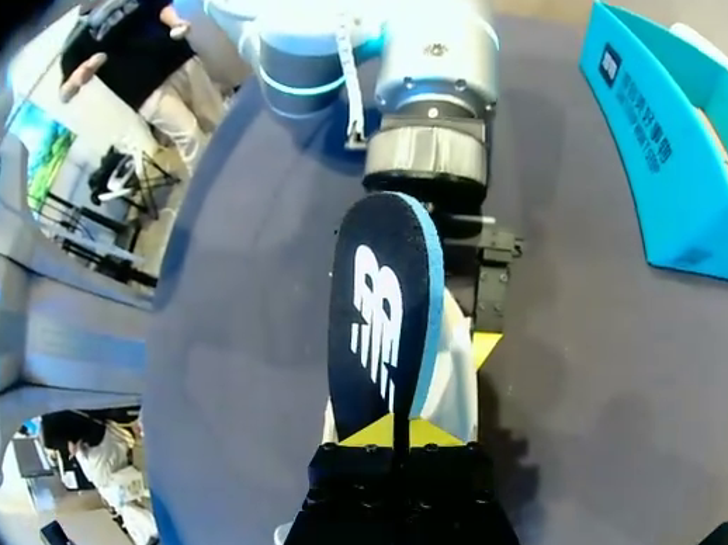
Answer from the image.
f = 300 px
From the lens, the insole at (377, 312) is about 117 mm away.
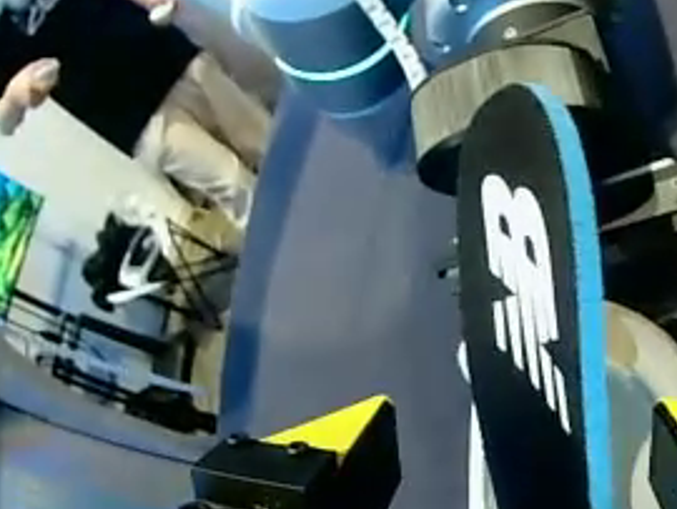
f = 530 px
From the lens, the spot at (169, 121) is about 1376 mm away.
